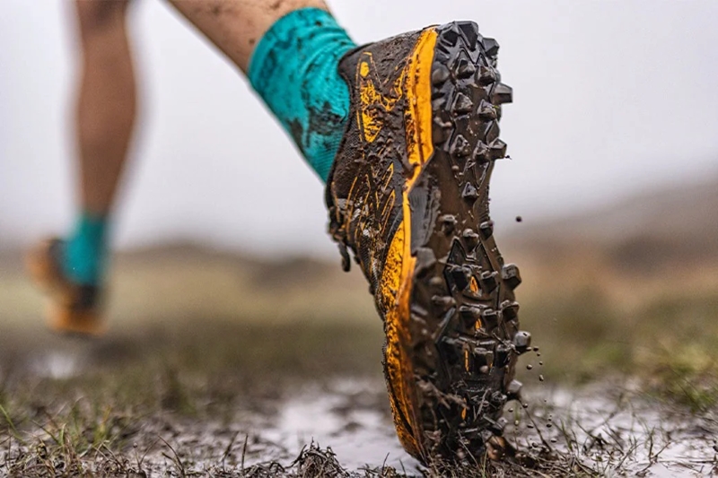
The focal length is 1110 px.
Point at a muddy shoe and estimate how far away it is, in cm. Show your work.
Position in the image: (431, 233)
Opposite edges: (413, 32), (452, 459)
Apparent size = √((452 - 413)² + (459 - 32)²) = 429 px
Actual size ≈ 25.7 cm
Distance = focal length · actual size / apparent size = 1110 · 25.7 / 429 = 66.5 cm
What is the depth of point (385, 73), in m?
0.701
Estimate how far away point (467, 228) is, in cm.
66.1
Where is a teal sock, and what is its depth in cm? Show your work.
Position in the image: (304, 82)
Opposite edges: (292, 12), (324, 180)
Apparent size = √((324 - 292)² + (180 - 12)²) = 171 px
Actual size ≈ 12.1 cm
Distance = focal length · actual size / apparent size = 1110 · 12.1 / 171 = 78.5 cm
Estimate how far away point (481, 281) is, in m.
0.661
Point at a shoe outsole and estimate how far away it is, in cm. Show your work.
Position in the image: (464, 258)
Opposite edges: (464, 21), (464, 456)
Apparent size = 456 - 21 = 435 px
Actual size ≈ 25.8 cm
Distance = focal length · actual size / apparent size = 1110 · 25.8 / 435 = 65.8 cm
